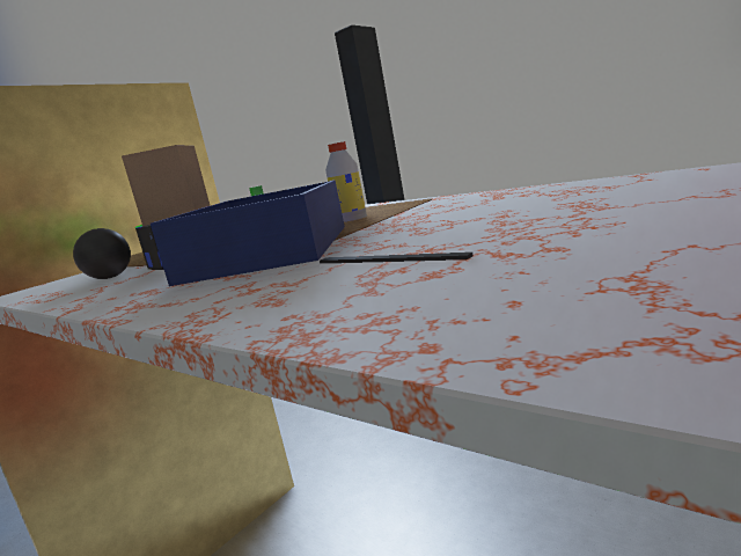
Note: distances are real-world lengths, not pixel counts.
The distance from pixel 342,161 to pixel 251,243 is 322 mm.
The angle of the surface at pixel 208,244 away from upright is 0 deg.
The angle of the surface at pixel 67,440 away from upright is 0 deg.
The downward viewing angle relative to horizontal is 14 deg.
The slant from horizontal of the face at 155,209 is 90 deg.
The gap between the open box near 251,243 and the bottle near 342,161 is 63 mm.
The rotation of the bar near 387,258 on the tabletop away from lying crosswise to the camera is 37 deg.
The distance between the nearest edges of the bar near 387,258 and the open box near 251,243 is 9 mm.
